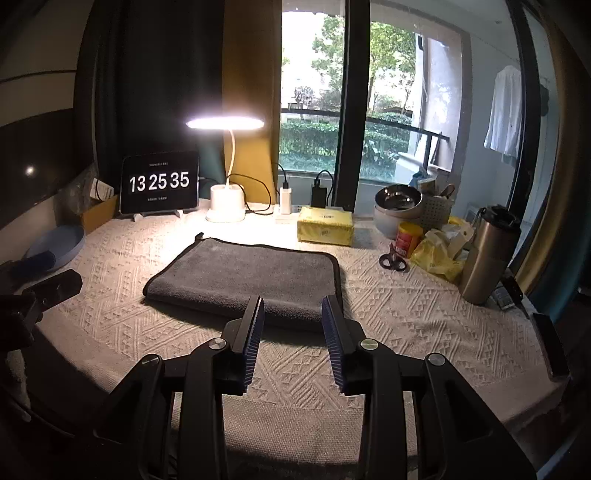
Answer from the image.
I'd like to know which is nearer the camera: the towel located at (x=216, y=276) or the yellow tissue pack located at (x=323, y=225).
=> the towel
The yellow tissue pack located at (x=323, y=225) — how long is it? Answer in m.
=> about 0.120 m
